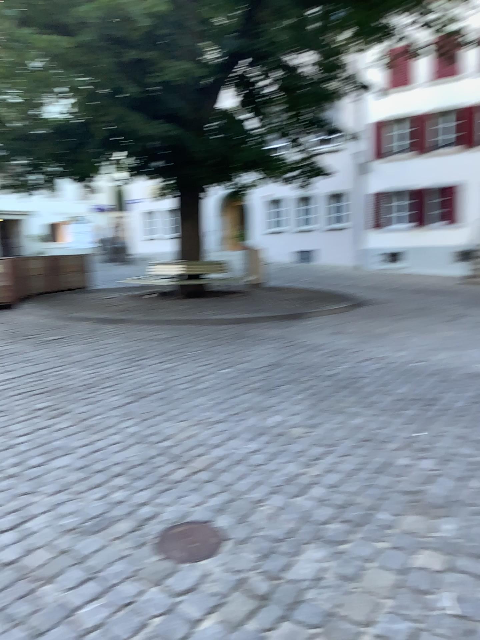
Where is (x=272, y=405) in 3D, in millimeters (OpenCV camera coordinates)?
(263, 720, 4141)

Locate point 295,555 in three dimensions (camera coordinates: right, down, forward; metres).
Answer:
(0.23, 1.01, 2.20)

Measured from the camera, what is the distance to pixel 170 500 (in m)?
2.68

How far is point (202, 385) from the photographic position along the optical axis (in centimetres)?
467

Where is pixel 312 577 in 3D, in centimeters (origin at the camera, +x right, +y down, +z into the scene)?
(29, 103, 206)

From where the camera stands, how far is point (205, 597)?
76.2 inches

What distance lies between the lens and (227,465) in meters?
3.07

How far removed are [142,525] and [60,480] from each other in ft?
2.31

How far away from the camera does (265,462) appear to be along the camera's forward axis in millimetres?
3090

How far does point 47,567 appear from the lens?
2143 mm

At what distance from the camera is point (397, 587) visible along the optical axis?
78.0 inches

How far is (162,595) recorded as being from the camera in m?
1.95

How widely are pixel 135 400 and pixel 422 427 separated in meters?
2.20

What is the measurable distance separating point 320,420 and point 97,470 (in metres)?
1.59

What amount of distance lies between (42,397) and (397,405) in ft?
9.39

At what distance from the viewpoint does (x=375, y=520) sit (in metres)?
2.44

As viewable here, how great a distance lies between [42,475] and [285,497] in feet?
4.48
